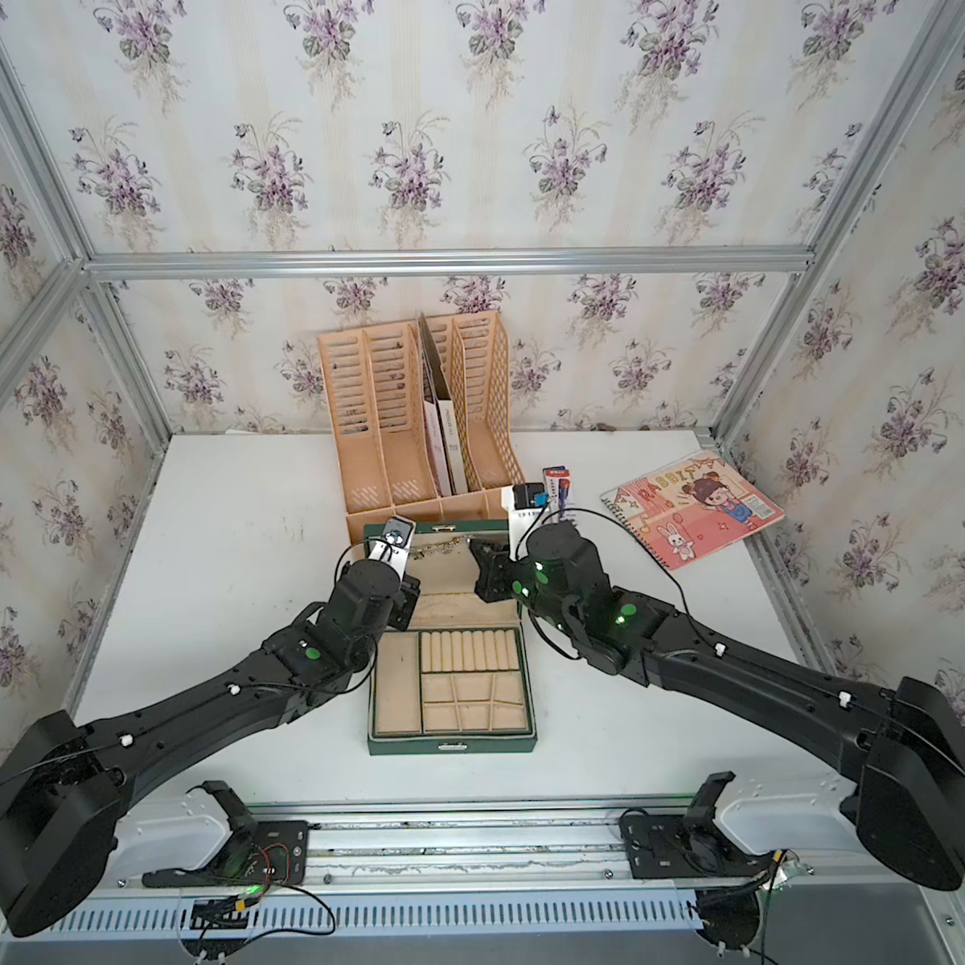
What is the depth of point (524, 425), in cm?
125.9
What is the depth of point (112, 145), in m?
0.847
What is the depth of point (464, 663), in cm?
86.0
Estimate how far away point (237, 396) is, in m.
1.204
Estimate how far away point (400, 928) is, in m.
0.701
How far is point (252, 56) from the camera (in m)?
0.775
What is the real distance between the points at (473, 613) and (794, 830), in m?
0.466
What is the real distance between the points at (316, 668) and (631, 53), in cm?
87.3
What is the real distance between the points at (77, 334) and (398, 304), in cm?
54.7
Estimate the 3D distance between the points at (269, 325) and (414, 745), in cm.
76.4
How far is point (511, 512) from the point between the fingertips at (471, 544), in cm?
10.9
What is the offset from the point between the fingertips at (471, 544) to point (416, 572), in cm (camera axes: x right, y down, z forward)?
-7.6, 5.0, 7.3
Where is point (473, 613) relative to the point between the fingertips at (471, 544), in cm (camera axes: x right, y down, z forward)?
1.2, 11.9, 11.3
